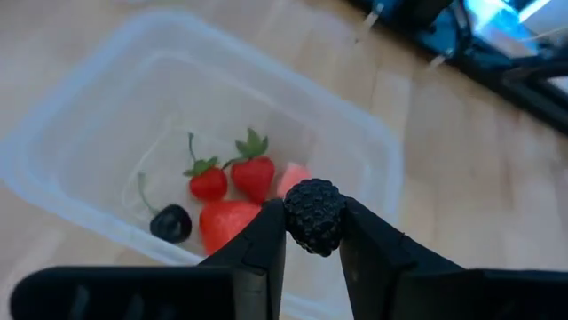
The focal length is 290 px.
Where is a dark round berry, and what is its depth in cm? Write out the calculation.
Location: (314, 201)
Edges: (309, 253), (316, 179)
Size in the image = √((316 − 309)² + (253 − 179)²) = 74 px
Physical size ≈ 2.6 cm
Distance = focal length × physical size ÷ size in the image = 290 × 2.6 ÷ 74 = 10.2 cm
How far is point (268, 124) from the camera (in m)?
0.251
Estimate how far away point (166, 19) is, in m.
0.157
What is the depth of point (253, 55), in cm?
17.4
